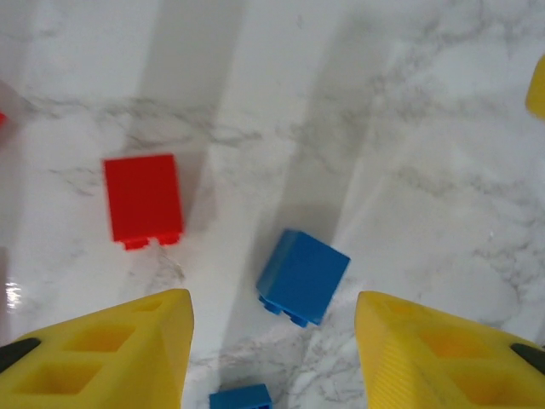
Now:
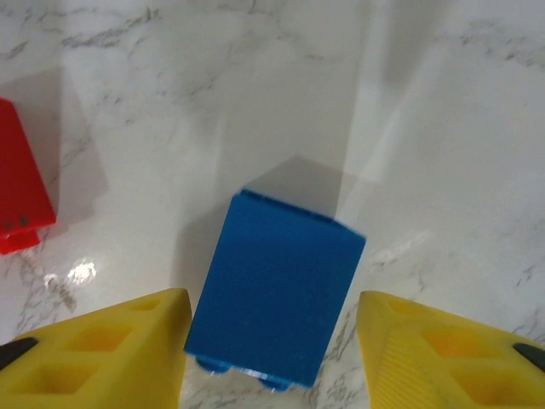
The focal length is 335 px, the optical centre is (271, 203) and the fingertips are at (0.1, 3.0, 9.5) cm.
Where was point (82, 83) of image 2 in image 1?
[215, 161]
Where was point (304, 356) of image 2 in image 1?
[314, 309]
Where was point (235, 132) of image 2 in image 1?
[287, 198]
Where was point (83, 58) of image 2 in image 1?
[218, 149]
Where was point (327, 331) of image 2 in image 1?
[325, 303]
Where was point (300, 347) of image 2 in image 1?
[314, 304]
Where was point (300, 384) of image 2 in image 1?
[313, 323]
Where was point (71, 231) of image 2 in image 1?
[191, 237]
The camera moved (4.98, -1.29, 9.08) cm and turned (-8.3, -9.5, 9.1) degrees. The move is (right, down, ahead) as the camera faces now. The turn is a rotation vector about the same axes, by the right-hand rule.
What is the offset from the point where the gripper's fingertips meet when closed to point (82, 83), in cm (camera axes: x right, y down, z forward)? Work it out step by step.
Same point in image 1: (215, 161)
Lens distortion: small
Without the rotation = (215, 161) rotated by (8.3, 9.5, -9.1) degrees = (260, 117)
Parallax in x = 260 - 82 = 178 px
Pixels from centre = 260 - 271 = -11 px
Depth = (focal length * move right - pixels from centre * move ahead) / parallax = (335 * 4.98 - (-11) * 9.08) / 178 = (1668.3 - (-99.88)) / 178 = 1768.18 / 178 = 9.9 cm
Right of the camera = (x - centre x) * depth / focal length = (82 - 271) * 9.9 / 335 = -5.6 cm
Down from the camera = (y - centre y) * depth / focal length = (83 - 203) * 9.9 / 335 = -3.5 cm
Offset = (right, down, depth) - fingertips = (-5.6, -3.5, 9.9) - (0.1, 3.0, 9.5) = (-5.7, -6.5, 0.4) cm
Between the fingers? no
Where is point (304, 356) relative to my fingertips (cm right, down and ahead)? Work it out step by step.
Same point in image 1: (314, 309)
Lens distortion: small
Without the rotation = (314, 309) rotated by (8.3, 9.5, -9.1) degrees = (382, 248)
Parallax in y = 248 - 356 = -108 px
Pixels from centre = 248 - 203 = 45 px
Depth = (focal length * move down - pixels from centre * move ahead) / parallax = (335 * (-1.29) - 45 * 9.08) / (-108) = (-432.15 - 408.6) / (-108) = -840.75 / (-108) = 7.8 cm
Right of the camera = (x - centre x) * depth / focal length = (304 - 271) * 7.8 / 335 = 0.8 cm
Down from the camera = (y - centre y) * depth / focal length = (356 - 203) * 7.8 / 335 = 3.6 cm
Offset = (right, down, depth) - fingertips = (0.8, 3.6, 7.8) - (0.1, 3.0, 9.5) = (0.7, 0.6, -1.7) cm
Between the fingers? yes
